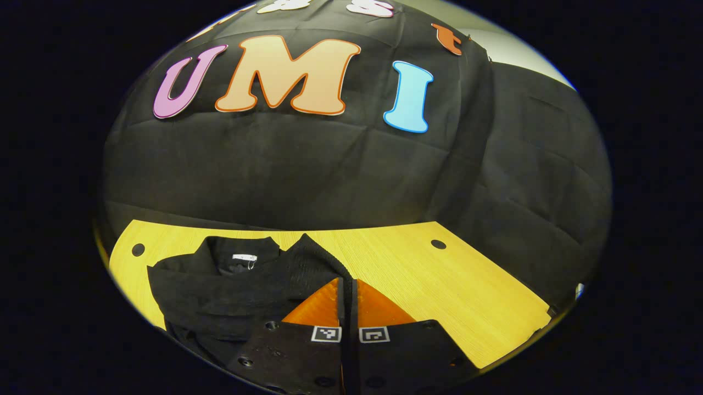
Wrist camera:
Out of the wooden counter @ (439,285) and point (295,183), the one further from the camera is point (295,183).
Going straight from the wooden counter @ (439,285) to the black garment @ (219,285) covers 42 cm.
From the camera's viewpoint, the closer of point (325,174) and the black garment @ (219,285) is the black garment @ (219,285).
